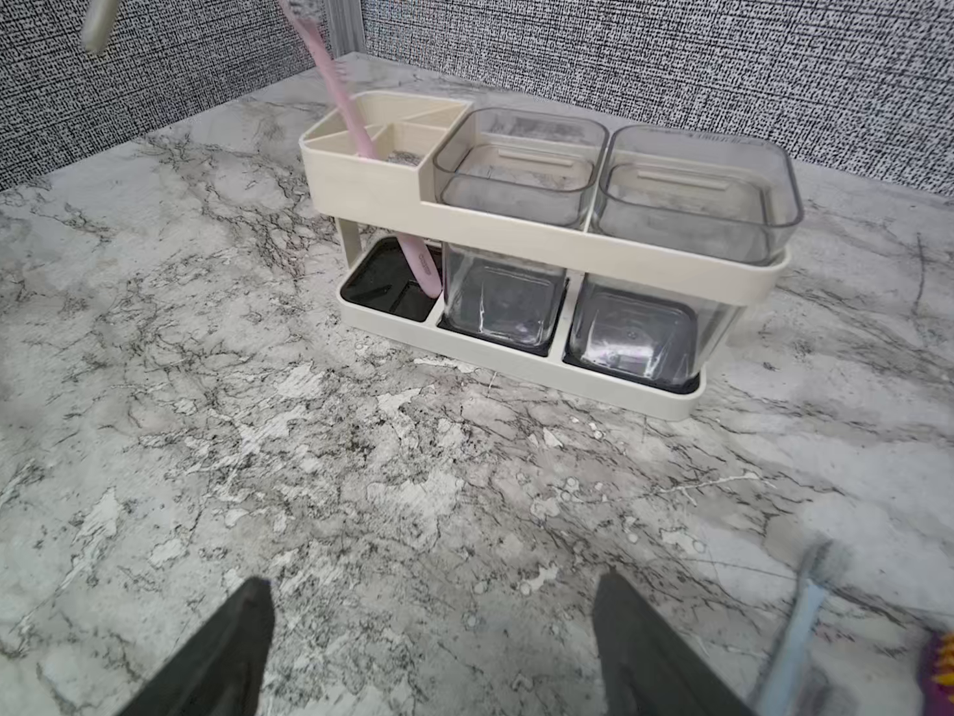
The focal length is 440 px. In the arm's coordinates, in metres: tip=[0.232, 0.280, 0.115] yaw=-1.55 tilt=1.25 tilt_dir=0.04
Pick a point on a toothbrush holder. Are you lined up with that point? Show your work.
Toothbrush holder: at (500, 222)
Where the gripper would land if it went straight down: (448, 697)
Error right in the image ≈ 0.029 m
Error up in the image ≈ 0.150 m
Image right, in the arm's axes = (cos(yaw), sin(yaw)) = (cos(-1.55), sin(-1.55)) = (0.021, -1.000)
Image up, in the arm's axes = (-sin(yaw), cos(yaw)) = (1.000, 0.021)
Move = error right × image right + error up × image up = 0.029 × (0.021, -1.000) + 0.150 × (1.000, 0.021) = (0.151, -0.026) m
Goal = tip + move = (0.232, 0.280) + (0.151, -0.026) = (0.383, 0.254) m
Distance to move = √(0.151² + (-0.026)²) = 0.153 m
Lined up (within 0.02 m)? 0.153 ≥ 0.02, so no
